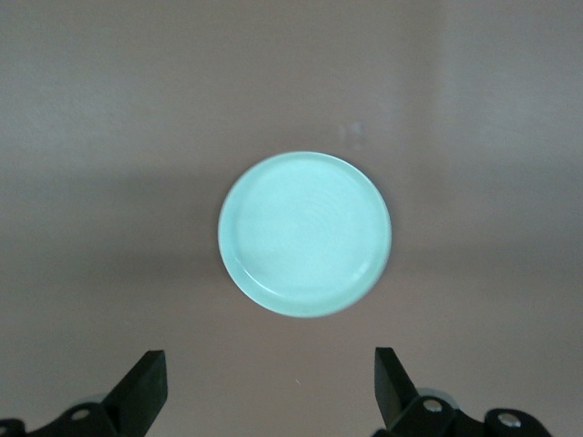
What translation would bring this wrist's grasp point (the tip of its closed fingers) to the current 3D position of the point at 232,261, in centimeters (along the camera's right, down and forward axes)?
(-5.9, -1.8, 23.6)

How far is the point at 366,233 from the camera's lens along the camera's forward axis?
39.7 centimetres

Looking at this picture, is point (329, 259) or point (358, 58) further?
point (329, 259)

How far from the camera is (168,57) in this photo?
359mm

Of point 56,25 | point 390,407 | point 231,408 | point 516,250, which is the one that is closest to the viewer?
point 390,407

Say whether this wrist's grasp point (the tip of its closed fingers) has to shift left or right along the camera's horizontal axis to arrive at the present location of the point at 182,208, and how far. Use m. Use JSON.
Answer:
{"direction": "left", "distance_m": 0.114}

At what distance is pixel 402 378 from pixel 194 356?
367 millimetres

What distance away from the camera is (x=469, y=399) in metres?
0.45

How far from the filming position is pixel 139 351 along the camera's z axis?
0.43m

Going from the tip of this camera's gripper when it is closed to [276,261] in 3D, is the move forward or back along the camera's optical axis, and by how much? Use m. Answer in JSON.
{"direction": "forward", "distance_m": 0.241}

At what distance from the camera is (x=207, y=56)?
0.36 m

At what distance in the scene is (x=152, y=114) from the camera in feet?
1.22

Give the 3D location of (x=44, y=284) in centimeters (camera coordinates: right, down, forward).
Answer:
(-29.5, 7.3, 41.2)

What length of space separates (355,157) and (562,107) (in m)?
0.22

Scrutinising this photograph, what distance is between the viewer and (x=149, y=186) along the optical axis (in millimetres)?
388

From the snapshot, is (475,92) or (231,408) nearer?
(475,92)

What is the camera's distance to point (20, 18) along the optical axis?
352 mm

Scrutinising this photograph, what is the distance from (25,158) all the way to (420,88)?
1.410 ft

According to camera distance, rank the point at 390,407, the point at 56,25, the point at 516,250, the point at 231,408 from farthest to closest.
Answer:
the point at 231,408 > the point at 516,250 > the point at 56,25 > the point at 390,407

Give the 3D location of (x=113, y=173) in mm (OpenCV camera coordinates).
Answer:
(-198, -54, 385)

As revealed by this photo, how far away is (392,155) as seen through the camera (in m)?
0.38

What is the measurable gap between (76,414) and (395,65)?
378 millimetres

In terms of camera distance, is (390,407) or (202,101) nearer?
(390,407)

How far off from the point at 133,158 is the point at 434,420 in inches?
14.81

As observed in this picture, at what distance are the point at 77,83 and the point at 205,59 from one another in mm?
136

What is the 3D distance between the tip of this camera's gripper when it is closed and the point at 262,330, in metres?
0.27

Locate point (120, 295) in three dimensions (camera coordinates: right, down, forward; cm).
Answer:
(-20.5, 8.6, 41.5)
